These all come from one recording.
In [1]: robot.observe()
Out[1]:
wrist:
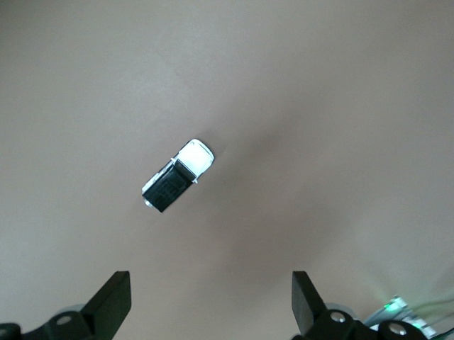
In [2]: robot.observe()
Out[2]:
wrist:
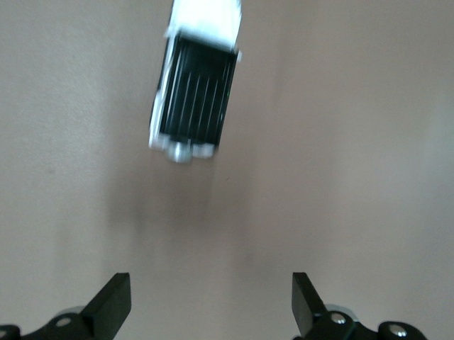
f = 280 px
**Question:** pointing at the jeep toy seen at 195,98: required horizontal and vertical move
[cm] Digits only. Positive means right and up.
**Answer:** [-1.0, 10.7]

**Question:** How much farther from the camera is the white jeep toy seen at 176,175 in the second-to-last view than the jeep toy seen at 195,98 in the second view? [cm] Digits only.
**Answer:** 26.0

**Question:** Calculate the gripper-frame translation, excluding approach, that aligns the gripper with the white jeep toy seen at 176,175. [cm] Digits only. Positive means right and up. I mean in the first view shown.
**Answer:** [-7.2, 3.5]

